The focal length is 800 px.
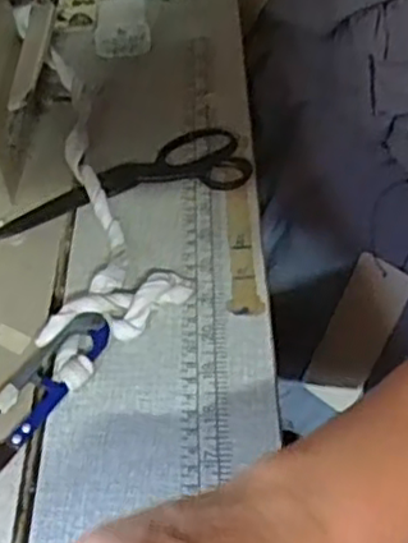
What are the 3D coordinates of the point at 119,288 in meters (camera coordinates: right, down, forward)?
(-0.046, 0.009, 0.428)

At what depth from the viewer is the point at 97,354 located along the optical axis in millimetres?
407

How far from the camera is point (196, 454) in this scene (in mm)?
365

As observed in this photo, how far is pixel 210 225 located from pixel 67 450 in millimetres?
170

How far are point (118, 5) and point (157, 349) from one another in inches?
12.64

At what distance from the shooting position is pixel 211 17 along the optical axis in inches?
25.78

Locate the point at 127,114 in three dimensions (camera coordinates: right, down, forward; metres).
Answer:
(-0.055, -0.111, 0.559)

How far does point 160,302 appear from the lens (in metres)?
0.423

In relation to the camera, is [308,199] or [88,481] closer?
[88,481]

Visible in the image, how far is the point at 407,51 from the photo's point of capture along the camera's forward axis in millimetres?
569

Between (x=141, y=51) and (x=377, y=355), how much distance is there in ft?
0.955

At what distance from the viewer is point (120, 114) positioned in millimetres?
558

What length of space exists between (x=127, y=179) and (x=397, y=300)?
0.222 metres

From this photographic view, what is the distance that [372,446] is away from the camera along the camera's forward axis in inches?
11.53

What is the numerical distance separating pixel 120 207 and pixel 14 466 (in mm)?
183

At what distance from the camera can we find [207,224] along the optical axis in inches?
18.82

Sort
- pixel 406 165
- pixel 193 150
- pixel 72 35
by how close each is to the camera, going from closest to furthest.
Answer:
pixel 193 150 → pixel 406 165 → pixel 72 35

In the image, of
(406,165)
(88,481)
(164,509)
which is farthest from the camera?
(406,165)

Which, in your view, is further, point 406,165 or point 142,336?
point 406,165

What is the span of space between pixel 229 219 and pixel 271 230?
0.519 feet

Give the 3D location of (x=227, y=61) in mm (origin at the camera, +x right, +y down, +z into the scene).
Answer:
(16, -159, 609)

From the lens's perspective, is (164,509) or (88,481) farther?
(88,481)

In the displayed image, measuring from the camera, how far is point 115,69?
601mm
